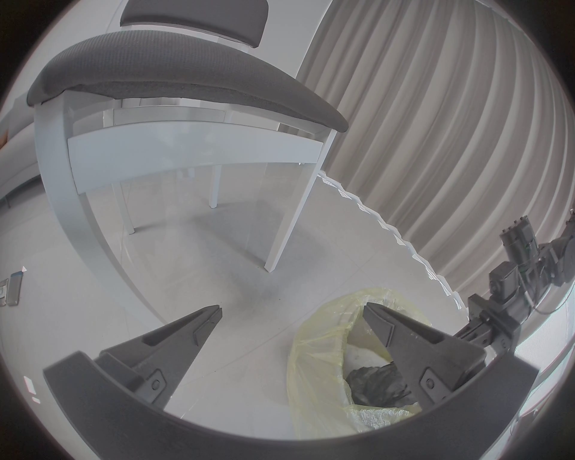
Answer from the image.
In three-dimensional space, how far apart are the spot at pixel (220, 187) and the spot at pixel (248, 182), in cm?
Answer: around 19 centimetres
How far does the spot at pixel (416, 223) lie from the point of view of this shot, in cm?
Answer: around 93 centimetres
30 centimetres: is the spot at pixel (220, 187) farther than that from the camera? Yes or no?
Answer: yes
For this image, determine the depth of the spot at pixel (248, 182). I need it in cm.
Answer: around 89 centimetres
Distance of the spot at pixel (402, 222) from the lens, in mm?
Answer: around 1044 millimetres
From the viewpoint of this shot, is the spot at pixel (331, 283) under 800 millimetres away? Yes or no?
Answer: yes
